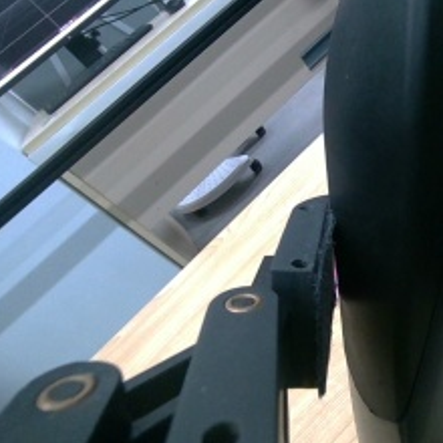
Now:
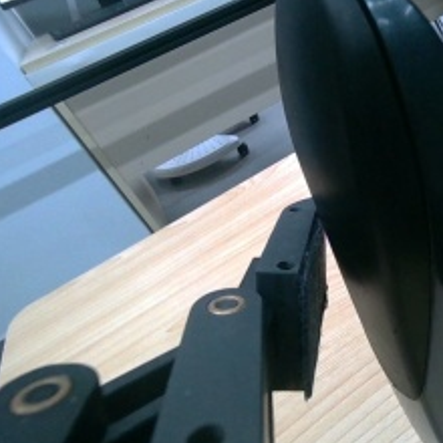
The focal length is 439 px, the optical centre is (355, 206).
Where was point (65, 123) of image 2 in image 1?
[77, 191]
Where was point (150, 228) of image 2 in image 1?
[181, 266]
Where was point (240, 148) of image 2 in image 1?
[253, 165]
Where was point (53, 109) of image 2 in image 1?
[61, 181]
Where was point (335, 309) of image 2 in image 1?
hidden
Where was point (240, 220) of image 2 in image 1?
[220, 277]
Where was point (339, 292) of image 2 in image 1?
hidden
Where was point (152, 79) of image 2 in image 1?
[145, 127]
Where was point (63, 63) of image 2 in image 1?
[57, 136]
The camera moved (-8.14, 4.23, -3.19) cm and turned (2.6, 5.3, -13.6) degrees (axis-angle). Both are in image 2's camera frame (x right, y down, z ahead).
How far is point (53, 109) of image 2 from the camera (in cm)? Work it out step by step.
Match in image 1: (61, 181)
Lens distortion: small
Corrected for the turn = (61, 181) rotated by (-2.6, -5.3, 13.6) degrees = (13, 122)
Disparity in x = 13 − 53 = -40 px
Pixels from centre = 13 − 355 = -342 px
Depth = (focal length × move right − pixels from centre × move ahead) ÷ disparity = (439 × (-8.14) − (-342) × (-3.19)) ÷ (-40) = (-3573.46 − 1090.98) ÷ (-40) = -4664.44 ÷ (-40) = 116.6 cm
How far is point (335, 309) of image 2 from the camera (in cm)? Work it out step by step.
Match in image 1: hidden, so can't triangulate
Depth ≈ 35.7 cm
